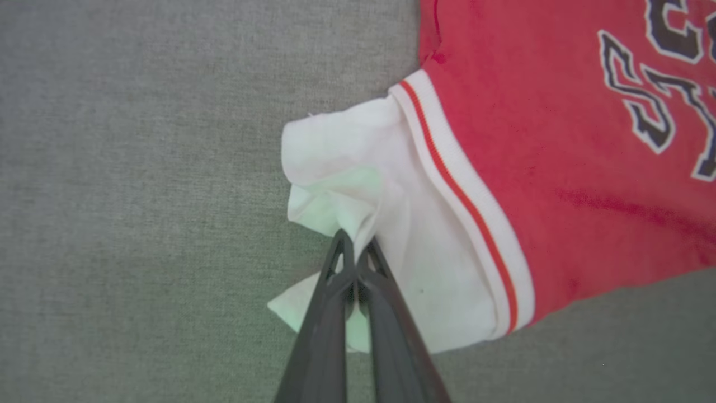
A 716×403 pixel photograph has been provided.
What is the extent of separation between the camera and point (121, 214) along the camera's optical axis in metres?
0.115

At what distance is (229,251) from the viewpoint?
118 millimetres

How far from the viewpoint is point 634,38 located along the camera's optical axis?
13.3cm

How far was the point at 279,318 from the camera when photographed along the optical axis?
0.120m

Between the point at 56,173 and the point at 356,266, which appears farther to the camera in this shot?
the point at 56,173

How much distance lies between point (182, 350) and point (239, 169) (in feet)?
0.274

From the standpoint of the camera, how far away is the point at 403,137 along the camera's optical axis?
0.391ft

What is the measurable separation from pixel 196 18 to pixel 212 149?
0.065 meters

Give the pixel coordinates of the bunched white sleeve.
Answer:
[347, 184]

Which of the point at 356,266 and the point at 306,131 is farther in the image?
the point at 306,131

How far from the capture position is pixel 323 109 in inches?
4.84

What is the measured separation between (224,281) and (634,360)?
0.686 ft

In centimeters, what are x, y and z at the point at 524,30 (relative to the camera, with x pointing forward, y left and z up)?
(12.6, -8.4, 7.9)

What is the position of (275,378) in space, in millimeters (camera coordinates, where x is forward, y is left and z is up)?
(121, 35, -84)

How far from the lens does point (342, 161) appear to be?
0.366 feet

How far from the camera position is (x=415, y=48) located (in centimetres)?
12.8

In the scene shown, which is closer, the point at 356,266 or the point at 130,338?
the point at 356,266
